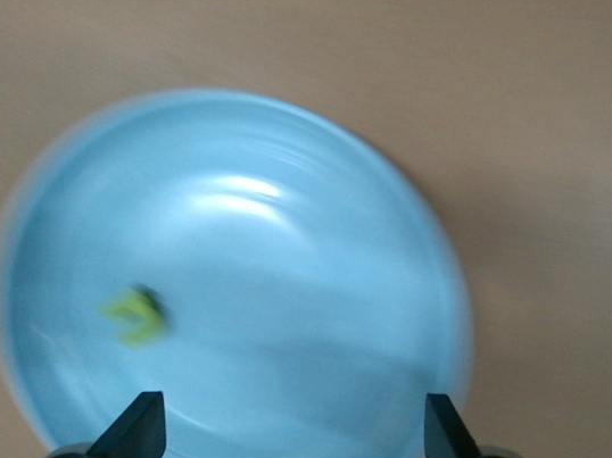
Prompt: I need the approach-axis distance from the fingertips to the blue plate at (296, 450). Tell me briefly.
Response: Still 4.3 cm.

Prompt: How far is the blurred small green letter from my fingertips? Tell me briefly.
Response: 9.1 cm away.

